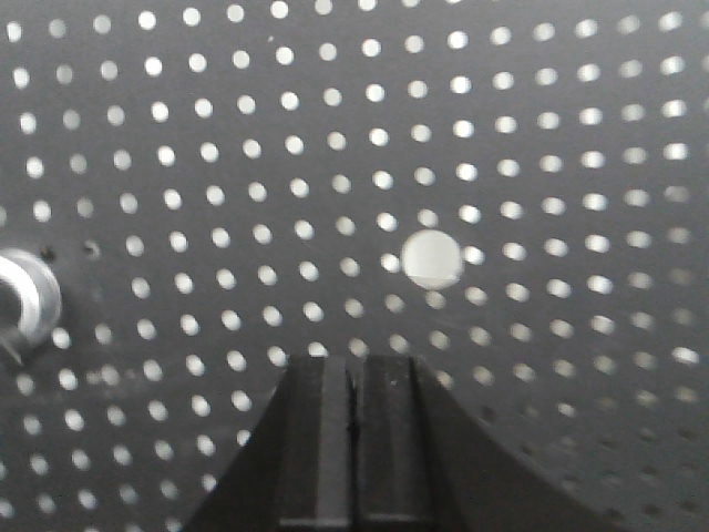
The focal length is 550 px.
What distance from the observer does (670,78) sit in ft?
0.589

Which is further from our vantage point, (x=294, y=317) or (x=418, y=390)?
(x=294, y=317)

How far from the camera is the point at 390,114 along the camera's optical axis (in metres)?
0.193

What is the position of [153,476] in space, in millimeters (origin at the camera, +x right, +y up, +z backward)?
(-73, -82, -201)

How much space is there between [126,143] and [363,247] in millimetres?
89

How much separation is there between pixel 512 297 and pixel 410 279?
0.119 ft

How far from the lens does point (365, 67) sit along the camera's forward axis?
191mm

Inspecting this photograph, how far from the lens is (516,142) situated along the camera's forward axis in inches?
7.60

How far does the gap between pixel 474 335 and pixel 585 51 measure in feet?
0.347

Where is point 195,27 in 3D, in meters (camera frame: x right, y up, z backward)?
(-0.054, 0.076, -0.189)

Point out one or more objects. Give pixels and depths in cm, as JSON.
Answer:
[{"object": "knob", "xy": [22, 305], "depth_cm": 18.1}]

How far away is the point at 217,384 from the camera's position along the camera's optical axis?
0.652 feet

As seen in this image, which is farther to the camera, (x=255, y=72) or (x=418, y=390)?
(x=255, y=72)

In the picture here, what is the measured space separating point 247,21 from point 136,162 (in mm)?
63

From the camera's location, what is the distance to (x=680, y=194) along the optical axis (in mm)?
181

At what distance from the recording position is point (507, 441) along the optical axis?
19.2cm

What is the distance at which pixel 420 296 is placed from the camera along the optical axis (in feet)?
0.624
